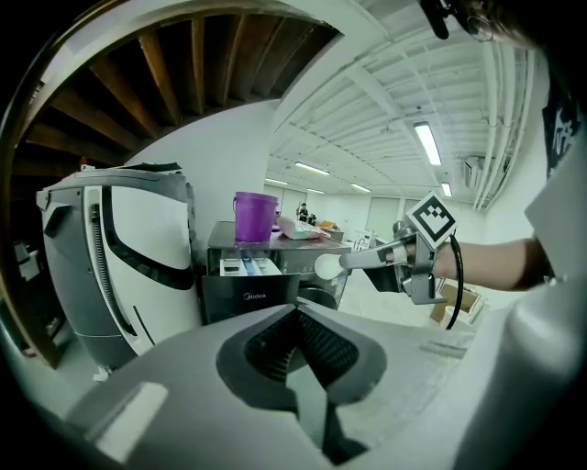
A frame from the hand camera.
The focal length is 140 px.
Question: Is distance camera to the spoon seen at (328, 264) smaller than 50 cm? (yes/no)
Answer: Yes.

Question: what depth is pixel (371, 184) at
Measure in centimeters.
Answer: 467.6 cm.

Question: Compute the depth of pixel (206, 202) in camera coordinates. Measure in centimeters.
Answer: 151.1 cm.

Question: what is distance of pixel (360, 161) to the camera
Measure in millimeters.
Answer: 3109 mm.

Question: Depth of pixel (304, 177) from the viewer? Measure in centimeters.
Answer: 537.6 cm.

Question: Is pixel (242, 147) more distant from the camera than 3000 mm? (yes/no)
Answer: No.

